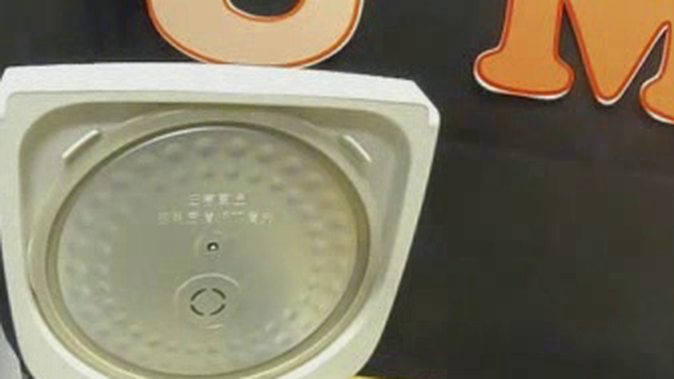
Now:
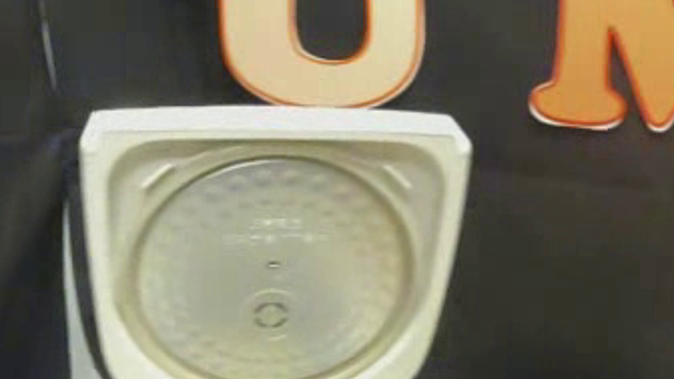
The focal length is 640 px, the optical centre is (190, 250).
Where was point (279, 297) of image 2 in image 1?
[218, 282]
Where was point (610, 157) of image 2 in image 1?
[555, 128]
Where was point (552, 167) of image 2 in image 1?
[494, 136]
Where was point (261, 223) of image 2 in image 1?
[200, 198]
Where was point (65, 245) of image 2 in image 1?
out of view
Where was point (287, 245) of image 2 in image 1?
[229, 223]
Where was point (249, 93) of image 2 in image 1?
[175, 50]
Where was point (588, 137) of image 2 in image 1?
[534, 106]
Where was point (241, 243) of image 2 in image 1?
[176, 221]
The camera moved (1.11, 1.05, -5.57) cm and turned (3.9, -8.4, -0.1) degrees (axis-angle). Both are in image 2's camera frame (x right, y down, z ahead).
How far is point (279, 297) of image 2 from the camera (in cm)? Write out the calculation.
In image 1: (218, 282)
Lens distortion: too large to triangulate
Estimated depth ≈ 42.2 cm
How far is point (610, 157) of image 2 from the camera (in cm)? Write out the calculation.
In image 1: (555, 128)
Lens distortion: too large to triangulate
Estimated depth ≈ 63.7 cm
